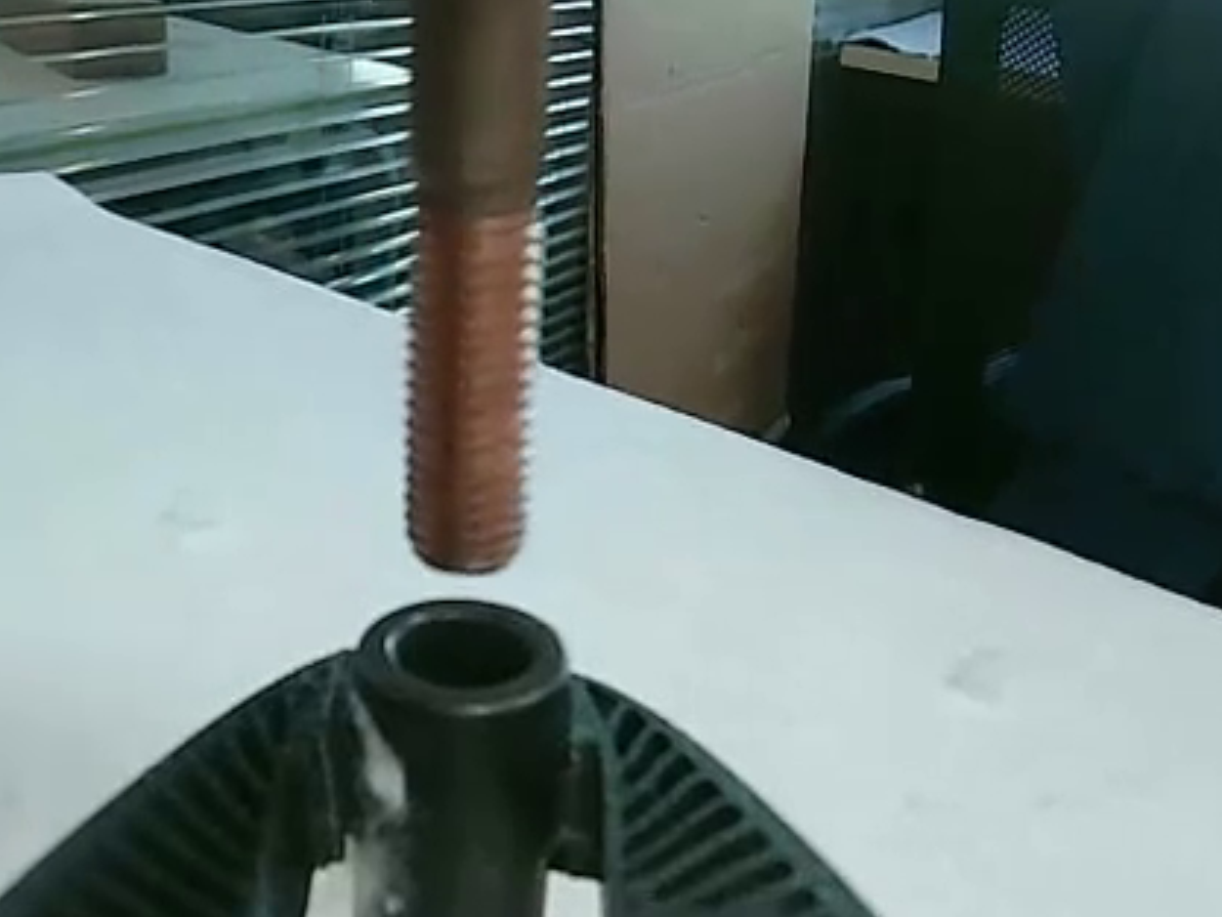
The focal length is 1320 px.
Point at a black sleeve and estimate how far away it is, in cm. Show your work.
Position in the image: (461, 792)
Edges: (338, 806), (566, 813)
Size in pixels = sqrt((566 - 338)^2 + (813 - 806)^2) = 228 px
Real size: about 2.2 cm
Distance from the camera = focal length * real size / size in pixels = 1320 * 2.2 / 228 = 12.7 cm
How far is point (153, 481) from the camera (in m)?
0.44
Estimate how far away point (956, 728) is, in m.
0.35
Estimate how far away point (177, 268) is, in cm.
60.9
